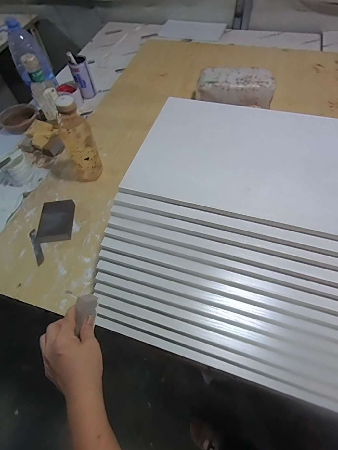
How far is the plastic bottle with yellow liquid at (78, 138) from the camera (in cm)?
57.5
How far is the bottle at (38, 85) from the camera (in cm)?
71.7
